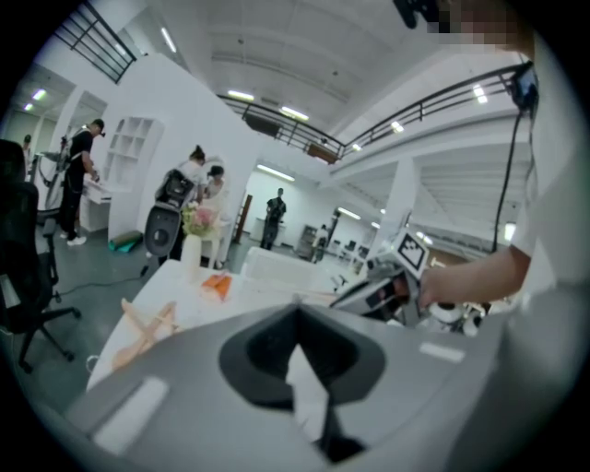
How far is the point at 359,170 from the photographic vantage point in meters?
2.379

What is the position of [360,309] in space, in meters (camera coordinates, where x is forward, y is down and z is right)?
(0.174, 0.103, 0.091)

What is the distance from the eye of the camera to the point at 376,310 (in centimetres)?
20.4

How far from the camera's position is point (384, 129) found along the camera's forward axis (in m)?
2.228

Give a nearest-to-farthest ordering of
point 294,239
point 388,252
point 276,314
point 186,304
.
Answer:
point 276,314 < point 388,252 < point 186,304 < point 294,239

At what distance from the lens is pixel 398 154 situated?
146.8 cm

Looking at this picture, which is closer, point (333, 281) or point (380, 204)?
point (333, 281)

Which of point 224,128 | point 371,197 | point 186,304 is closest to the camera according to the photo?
point 186,304

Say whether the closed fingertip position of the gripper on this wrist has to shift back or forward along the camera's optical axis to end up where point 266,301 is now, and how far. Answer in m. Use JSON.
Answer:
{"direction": "forward", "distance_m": 0.240}

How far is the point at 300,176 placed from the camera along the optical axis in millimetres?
4430

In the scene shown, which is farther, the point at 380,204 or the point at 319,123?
the point at 319,123

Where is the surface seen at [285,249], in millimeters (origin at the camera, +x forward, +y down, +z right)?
(4538, 421, -370)

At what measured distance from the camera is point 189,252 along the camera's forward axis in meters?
0.444

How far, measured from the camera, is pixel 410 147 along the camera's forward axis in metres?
1.278

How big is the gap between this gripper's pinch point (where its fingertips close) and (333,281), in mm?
479

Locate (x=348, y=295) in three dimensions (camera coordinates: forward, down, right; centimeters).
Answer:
(23.7, 10.9, 9.5)

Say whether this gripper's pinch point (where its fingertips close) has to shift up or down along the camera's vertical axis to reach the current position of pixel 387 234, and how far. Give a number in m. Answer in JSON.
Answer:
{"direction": "up", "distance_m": 0.077}

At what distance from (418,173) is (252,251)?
2065mm

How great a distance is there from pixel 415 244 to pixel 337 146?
15.329ft

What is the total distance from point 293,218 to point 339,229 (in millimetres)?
1836

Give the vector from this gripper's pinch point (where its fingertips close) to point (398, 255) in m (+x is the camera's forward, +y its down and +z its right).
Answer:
(0.073, -0.024, 0.147)

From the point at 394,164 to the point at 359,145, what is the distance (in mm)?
2316

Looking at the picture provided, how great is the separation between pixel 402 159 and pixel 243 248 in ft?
11.324

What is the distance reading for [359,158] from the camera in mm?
2306

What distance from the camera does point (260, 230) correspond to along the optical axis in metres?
4.169

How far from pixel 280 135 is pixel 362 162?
8.132 feet

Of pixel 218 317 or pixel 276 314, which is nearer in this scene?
pixel 276 314
